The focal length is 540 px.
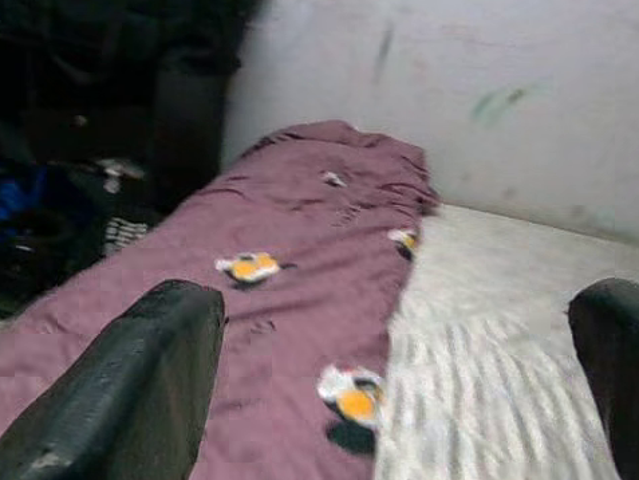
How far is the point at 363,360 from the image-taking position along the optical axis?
2.068ft

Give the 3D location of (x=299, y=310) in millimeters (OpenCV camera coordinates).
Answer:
(-25, 92, 715)

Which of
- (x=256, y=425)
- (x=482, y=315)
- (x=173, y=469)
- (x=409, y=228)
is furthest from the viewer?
(x=409, y=228)

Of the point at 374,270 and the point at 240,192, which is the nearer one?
the point at 374,270

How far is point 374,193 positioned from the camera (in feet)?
3.936

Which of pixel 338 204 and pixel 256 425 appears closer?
pixel 256 425

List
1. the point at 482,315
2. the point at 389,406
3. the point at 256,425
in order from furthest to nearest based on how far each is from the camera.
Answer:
the point at 482,315 → the point at 389,406 → the point at 256,425

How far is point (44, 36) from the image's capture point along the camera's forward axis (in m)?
1.105

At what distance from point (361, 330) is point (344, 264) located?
0.195 m

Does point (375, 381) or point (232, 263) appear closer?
point (375, 381)

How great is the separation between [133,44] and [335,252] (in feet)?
1.864

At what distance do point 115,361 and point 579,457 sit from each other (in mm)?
603

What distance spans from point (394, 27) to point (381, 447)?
1.097 meters

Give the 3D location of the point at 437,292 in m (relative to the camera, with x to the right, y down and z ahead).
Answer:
(0.195, 0.087, 0.879)

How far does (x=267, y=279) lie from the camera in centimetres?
79.0

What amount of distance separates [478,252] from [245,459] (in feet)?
2.508

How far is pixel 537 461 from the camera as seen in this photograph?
53.1 centimetres

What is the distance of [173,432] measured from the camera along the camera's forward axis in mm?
78

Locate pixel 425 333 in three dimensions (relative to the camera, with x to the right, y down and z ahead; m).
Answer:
(0.149, 0.130, 0.750)

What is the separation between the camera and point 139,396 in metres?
0.065

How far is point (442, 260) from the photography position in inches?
40.15

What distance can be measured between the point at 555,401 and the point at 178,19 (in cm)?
93.2

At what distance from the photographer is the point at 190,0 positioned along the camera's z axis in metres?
1.062
